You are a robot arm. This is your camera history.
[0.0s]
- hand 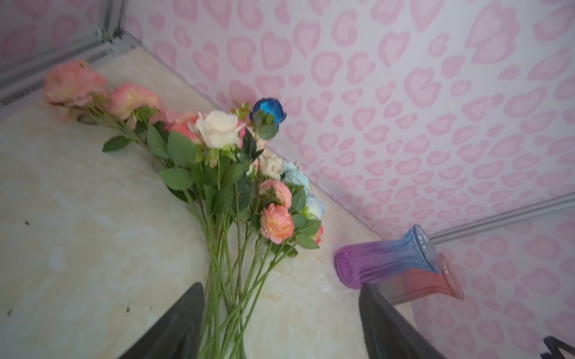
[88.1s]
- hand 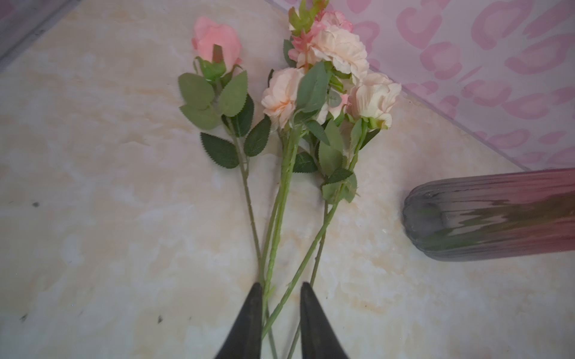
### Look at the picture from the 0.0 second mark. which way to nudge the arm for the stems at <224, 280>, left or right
left

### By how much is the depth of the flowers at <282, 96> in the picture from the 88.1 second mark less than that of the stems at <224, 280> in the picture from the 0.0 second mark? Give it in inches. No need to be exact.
5 inches

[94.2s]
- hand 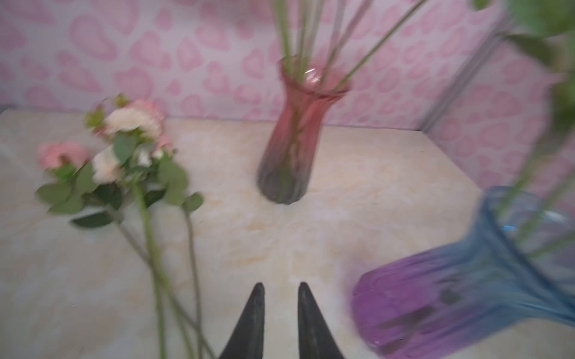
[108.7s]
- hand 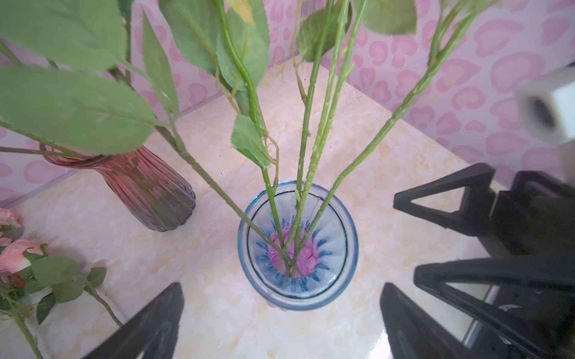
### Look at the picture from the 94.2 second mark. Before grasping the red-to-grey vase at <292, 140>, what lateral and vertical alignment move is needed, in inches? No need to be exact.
right 1 inch, up 0 inches

